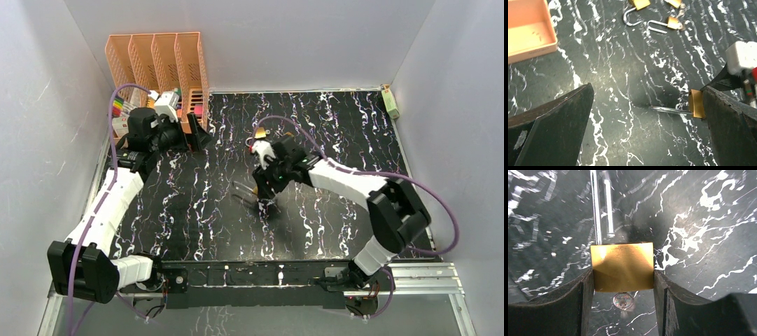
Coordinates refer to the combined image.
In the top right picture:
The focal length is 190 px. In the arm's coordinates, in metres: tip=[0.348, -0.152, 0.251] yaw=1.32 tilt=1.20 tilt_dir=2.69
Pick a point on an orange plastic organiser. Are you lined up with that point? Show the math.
Orange plastic organiser: at (513, 33)
Spot straight below the gripper: (592, 104)
Offset right in the picture: about -0.145 m
Offset up in the picture: about 0.117 m
Picture right, in the arm's axes = (cos(yaw), sin(yaw)) = (cos(1.32), sin(1.32)) = (0.248, 0.969)
Picture up, in the arm's axes = (-sin(yaw), cos(yaw)) = (-0.969, 0.248)
Move = offset right * picture right + offset up * picture up = -0.145 * (0.248, 0.969) + 0.117 * (-0.969, 0.248) = (-0.149, -0.111) m
Goal = tip + move = (0.348, -0.152) + (-0.149, -0.111) = (0.199, -0.263) m
Length of the move = sqrt((-0.149)^2 + (-0.111)^2) = 0.186 m
Lined up (within 0.02 m)? 0.186 >= 0.02, so no
